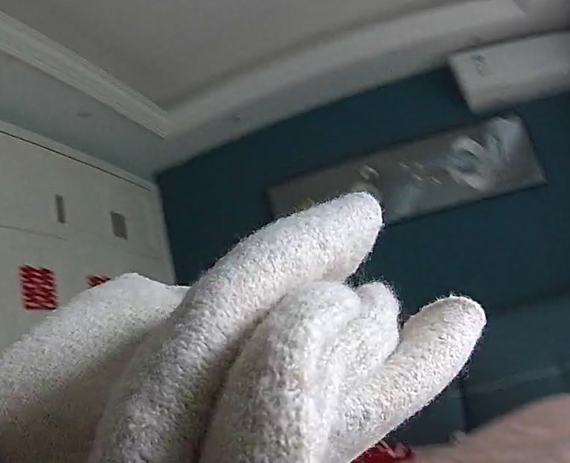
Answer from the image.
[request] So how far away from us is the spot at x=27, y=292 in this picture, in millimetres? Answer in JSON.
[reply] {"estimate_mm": 1609}
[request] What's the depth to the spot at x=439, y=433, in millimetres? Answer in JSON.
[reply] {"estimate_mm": 1684}
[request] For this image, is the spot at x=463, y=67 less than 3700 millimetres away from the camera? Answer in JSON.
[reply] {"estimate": true}
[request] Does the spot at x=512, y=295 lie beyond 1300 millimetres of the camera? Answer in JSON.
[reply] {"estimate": true}
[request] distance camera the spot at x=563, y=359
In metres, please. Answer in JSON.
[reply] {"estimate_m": 1.639}
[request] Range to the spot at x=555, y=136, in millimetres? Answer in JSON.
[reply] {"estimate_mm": 1961}
